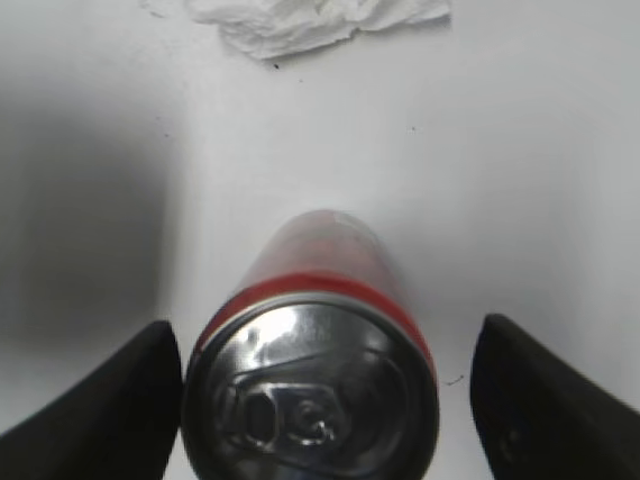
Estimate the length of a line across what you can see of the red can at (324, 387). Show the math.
Physical size ≈ 5.5 cm
Edge pixels: (221, 309), (427, 466)
Apparent size = √((427 - 221)² + (466 - 309)²) = 259 px
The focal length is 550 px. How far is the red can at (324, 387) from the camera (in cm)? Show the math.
Depth = focal length × physical size / apparent size = 550 × 5.5 / 259 = 11.7 cm
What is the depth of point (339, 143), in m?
0.248
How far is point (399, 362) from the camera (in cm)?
11.4
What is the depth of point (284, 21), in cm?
21.6
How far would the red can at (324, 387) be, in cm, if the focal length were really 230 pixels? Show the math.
Depth = focal length × physical size / apparent size = 230 × 5.5 / 259 = 4.9 cm
